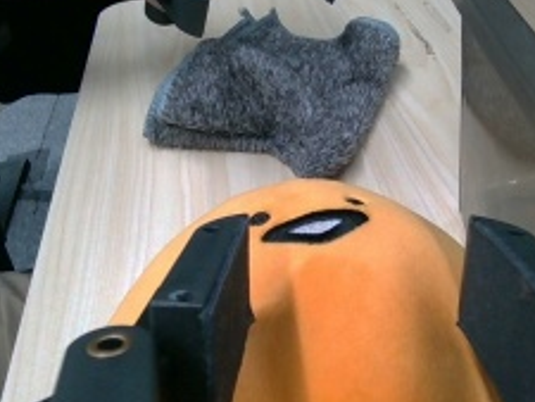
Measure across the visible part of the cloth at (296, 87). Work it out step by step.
Real size ≈ 12.3 cm
Edge pixels: (182, 64), (378, 105)
Size in the image = sqrt((378 - 182)^2 + (105 - 64)^2) = 200 px
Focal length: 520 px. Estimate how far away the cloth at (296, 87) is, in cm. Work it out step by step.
Depth = focal length * real size / size in the image = 520 * 12.3 / 200 = 32.0 cm
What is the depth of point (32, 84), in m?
1.351
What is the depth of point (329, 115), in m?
0.286
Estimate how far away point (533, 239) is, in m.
0.088
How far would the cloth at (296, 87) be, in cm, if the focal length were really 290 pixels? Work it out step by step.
Depth = focal length * real size / size in the image = 290 * 12.3 / 200 = 17.8 cm
